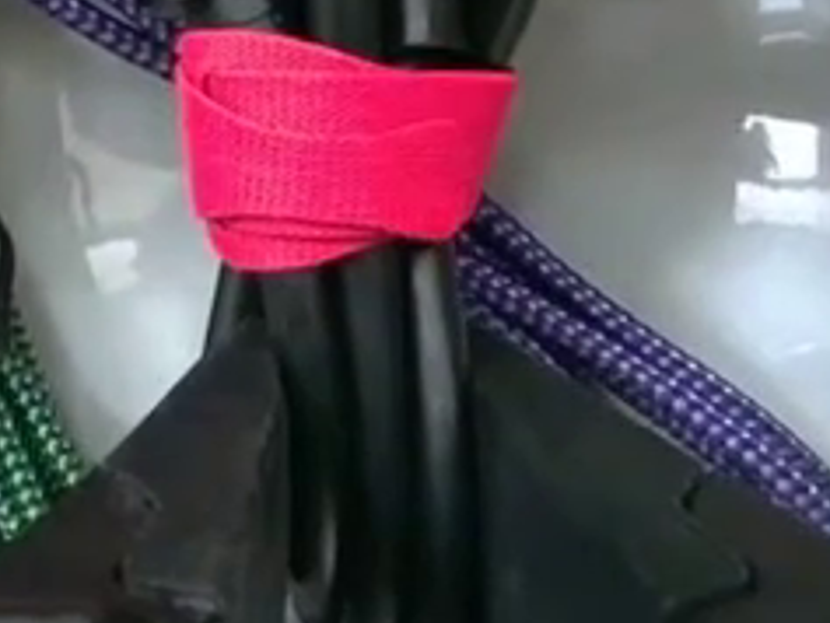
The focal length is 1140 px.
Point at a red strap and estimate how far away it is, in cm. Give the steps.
Position in the image: (337, 68)
Edge pixels: (183, 150), (495, 150)
Size in pixels = 495 - 183 = 312 px
Actual size ≈ 2.5 cm
Depth = focal length · actual size / size in pixels = 1140 · 2.5 / 312 = 9.1 cm
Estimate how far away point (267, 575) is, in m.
0.06
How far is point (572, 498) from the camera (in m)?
0.07
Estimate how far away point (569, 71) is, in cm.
13.0
